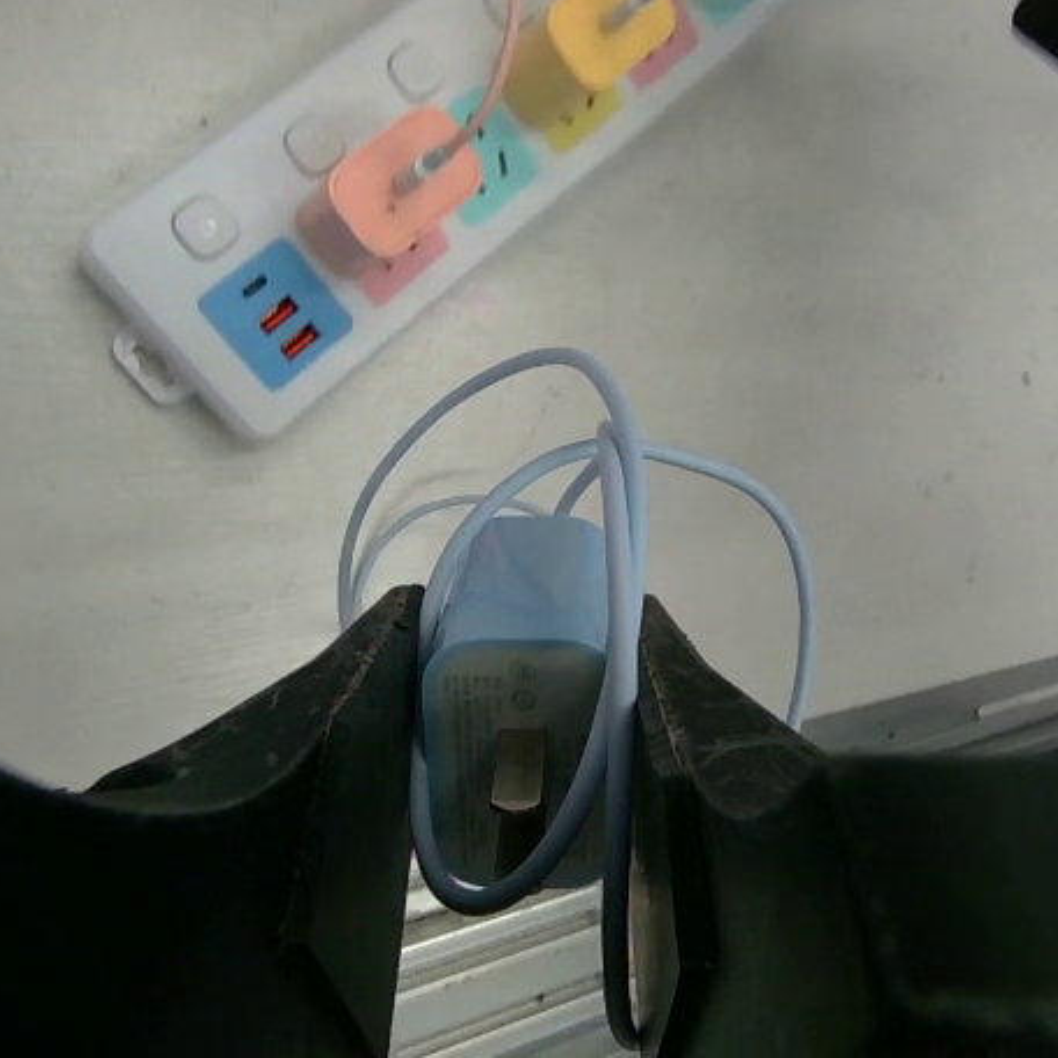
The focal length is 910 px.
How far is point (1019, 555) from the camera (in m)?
0.48
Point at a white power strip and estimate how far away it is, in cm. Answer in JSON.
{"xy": [196, 258], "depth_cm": 26.1}
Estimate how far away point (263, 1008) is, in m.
0.07
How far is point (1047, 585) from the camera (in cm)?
48.9
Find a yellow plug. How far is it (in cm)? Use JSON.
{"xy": [571, 54], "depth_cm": 26.3}
